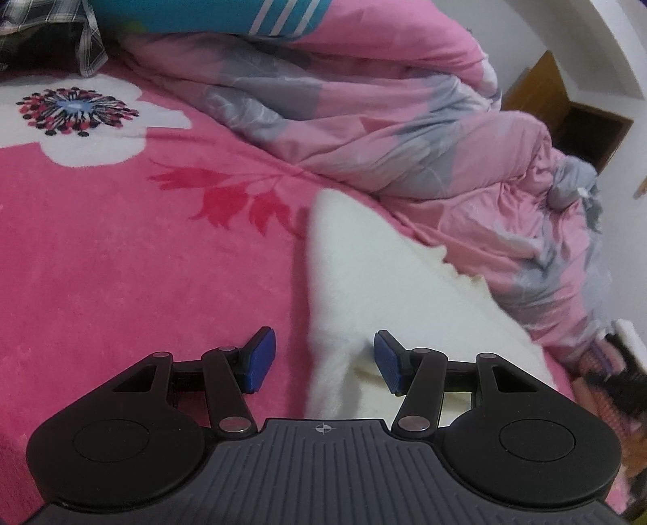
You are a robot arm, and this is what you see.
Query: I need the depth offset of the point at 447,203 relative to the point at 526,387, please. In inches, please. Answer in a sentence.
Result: The additional distance from the camera to the point at 447,203, beyond the point at 526,387, is 14.6 in.
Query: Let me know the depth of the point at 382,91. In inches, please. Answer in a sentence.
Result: The camera sees the point at 382,91 at a depth of 14.3 in.
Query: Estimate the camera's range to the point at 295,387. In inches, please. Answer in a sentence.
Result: Along the camera's viewing axis, the point at 295,387 is 5.5 in out.
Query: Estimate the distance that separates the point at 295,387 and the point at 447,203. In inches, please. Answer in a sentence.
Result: The real-world distance between the point at 295,387 and the point at 447,203 is approximately 15.6 in.
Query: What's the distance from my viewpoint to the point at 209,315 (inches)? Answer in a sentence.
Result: The point at 209,315 is at a depth of 5.7 in.
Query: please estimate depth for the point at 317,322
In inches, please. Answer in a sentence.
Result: The distance between the lens and the point at 317,322 is 6.2 in.
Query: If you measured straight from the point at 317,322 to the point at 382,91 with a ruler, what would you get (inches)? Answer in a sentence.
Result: A string stretched from the point at 317,322 to the point at 382,91 would measure 13.8 in.
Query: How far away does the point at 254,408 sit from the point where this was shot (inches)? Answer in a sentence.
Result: The depth of the point at 254,408 is 4.6 in.
